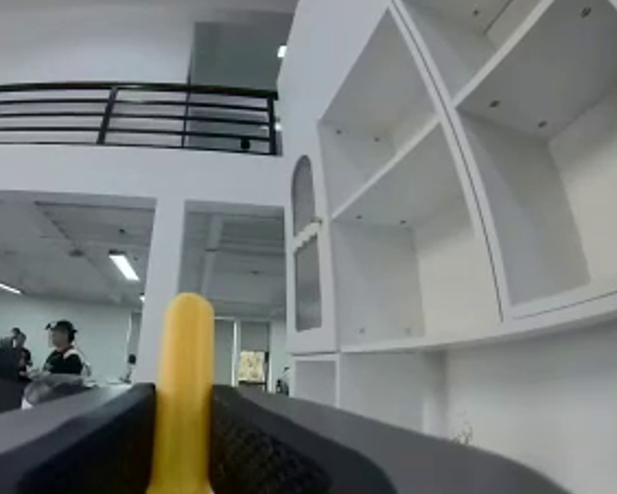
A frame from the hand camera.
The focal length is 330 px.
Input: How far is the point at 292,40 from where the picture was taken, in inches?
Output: About 93.3 in from the camera.
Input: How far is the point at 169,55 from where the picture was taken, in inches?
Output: About 118.7 in from the camera.
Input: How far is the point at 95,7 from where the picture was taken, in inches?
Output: About 105.2 in from the camera.
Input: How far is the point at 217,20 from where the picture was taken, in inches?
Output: About 130.5 in from the camera.
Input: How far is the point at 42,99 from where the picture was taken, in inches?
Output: About 87.9 in from the camera.
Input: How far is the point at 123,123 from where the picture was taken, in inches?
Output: About 97.0 in from the camera.
